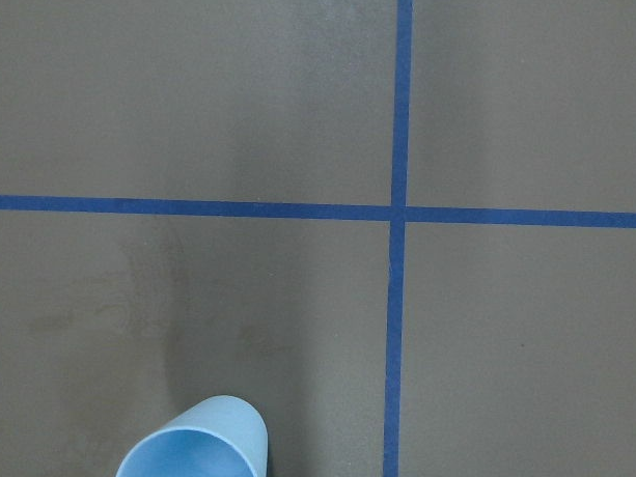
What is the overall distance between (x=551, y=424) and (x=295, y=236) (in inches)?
8.25

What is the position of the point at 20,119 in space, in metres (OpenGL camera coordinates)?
(-0.205, 0.082, -0.327)

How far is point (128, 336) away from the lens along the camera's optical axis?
0.33m

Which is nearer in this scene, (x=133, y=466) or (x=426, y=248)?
(x=133, y=466)

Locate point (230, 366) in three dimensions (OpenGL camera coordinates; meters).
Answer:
(-0.059, -0.086, -0.323)

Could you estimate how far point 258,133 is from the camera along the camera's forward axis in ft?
1.05

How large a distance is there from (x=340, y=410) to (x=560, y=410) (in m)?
0.14

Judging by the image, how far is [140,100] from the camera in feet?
1.06

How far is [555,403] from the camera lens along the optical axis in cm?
31.6

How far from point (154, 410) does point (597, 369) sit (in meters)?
0.30

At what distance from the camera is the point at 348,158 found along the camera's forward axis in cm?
31.9

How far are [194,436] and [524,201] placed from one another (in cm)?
26.8

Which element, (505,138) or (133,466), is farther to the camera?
(505,138)

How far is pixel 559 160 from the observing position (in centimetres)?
31.3

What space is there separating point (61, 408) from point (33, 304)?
0.242ft

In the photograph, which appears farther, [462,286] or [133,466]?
[462,286]

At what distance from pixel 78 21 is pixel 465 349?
1.126 feet

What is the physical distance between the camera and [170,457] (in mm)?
295

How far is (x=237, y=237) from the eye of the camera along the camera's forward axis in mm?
322

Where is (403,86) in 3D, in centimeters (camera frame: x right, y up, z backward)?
(5.6, 10.1, -31.7)

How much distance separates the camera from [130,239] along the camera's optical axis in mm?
325
